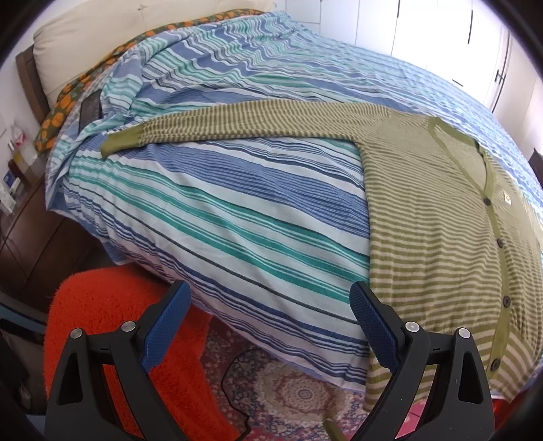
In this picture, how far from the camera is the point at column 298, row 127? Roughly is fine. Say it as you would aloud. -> eleven inches
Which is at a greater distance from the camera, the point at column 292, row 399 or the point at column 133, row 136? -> the point at column 292, row 399
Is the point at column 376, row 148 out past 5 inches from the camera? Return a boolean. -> true
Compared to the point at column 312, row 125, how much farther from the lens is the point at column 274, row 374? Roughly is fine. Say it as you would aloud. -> seven inches
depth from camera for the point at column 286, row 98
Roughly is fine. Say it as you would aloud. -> fourteen inches
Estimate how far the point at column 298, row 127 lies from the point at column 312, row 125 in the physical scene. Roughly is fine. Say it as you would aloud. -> one inch
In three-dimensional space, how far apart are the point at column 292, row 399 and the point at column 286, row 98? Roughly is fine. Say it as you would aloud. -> twenty-nine inches
